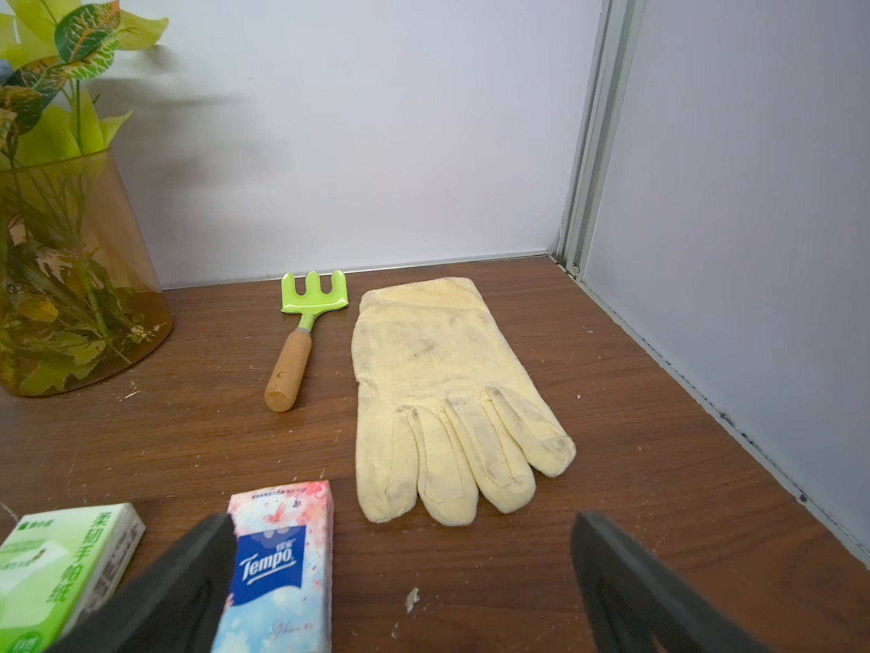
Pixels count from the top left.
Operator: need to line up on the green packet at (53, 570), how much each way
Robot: left: 16.9 cm, down: 9.1 cm
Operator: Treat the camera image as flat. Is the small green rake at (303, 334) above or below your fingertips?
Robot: above
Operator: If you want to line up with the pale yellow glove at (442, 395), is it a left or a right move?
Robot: right
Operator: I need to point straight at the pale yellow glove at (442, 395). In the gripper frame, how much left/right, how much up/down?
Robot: right: 3.7 cm, down: 7.8 cm
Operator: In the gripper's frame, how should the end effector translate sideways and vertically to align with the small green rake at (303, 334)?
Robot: left: 8.6 cm, down: 7.3 cm
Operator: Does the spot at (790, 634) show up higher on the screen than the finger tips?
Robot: no
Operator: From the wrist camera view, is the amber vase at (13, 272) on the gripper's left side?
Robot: yes
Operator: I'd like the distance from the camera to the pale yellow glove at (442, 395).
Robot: 27.7 cm
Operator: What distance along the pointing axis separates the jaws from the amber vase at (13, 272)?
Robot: 20.6 cm
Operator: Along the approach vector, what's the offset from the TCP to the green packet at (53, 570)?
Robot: 4.7 cm
